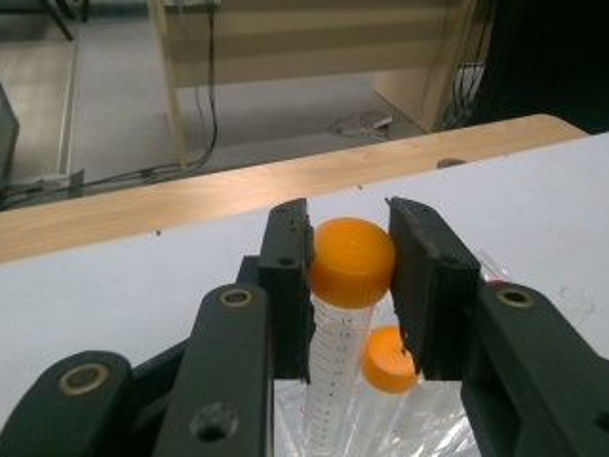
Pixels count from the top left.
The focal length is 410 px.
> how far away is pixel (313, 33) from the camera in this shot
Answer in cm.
146.0 cm or so.
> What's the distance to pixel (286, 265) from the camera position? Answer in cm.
It's 7.9 cm away.
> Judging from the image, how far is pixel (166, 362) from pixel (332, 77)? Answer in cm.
I get 258.9 cm.
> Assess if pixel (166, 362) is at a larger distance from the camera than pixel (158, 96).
no
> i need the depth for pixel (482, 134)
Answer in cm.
Roughly 57.1 cm from the viewpoint.
